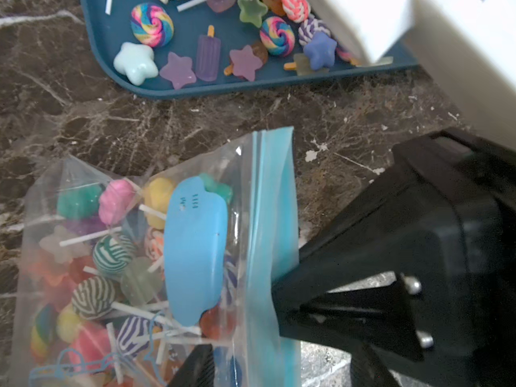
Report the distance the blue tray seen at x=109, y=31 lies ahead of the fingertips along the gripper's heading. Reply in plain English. Roughly 134 mm.
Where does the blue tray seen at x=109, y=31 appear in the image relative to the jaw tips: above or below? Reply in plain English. In the image, the blue tray seen at x=109, y=31 is above the jaw tips.
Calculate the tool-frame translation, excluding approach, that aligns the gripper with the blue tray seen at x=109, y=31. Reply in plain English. Shift 107 mm left and 104 mm up.
